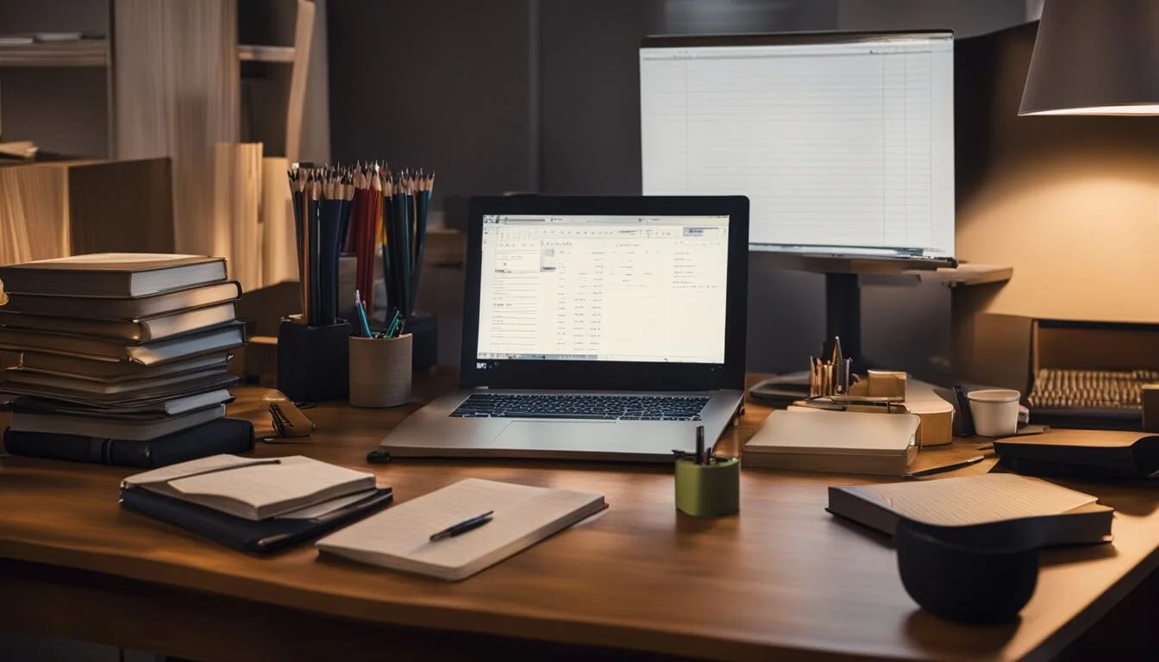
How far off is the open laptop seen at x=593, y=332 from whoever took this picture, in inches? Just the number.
75.9

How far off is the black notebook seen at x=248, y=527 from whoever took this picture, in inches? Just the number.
58.0

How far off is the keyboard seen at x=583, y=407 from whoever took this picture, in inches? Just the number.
72.9

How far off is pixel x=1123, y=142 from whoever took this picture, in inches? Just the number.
74.7

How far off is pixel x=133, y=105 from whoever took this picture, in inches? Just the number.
89.8

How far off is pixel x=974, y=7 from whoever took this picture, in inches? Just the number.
97.7

